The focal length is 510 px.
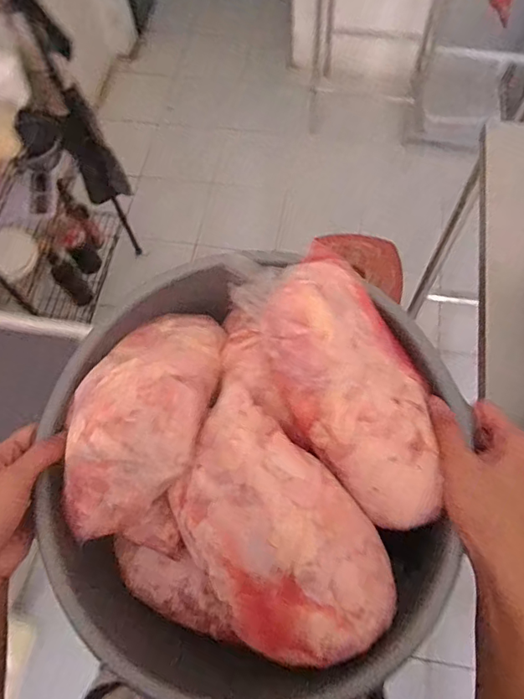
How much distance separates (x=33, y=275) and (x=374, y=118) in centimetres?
146.6

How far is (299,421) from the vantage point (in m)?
0.400

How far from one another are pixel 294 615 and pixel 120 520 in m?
0.154

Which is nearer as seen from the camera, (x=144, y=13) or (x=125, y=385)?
(x=125, y=385)

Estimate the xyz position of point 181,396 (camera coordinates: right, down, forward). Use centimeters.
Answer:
(-6.1, 3.5, 38.4)

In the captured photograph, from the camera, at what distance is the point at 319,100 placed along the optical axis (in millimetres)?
2012

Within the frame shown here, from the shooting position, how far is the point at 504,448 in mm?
384

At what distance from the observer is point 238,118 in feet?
6.940

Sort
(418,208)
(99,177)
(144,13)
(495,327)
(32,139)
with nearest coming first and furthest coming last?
(495,327) < (32,139) < (99,177) < (418,208) < (144,13)

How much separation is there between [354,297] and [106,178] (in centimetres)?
134.0

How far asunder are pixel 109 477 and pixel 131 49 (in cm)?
245.7

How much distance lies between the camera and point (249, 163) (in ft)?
6.561

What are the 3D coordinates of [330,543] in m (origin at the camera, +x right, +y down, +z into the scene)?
(0.048, 0.137, 0.358)

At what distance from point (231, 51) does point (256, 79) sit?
0.673 feet

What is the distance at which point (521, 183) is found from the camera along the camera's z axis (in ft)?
3.218

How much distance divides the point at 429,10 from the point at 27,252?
1.750 m

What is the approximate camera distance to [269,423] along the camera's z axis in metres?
0.368

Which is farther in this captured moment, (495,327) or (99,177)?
(99,177)

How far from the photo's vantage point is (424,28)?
198.9cm

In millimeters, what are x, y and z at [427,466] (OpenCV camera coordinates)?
(127, 90, 389)

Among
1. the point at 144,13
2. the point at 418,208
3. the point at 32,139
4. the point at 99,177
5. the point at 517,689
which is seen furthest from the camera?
the point at 144,13

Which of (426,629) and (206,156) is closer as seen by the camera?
(426,629)

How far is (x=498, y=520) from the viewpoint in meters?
0.365
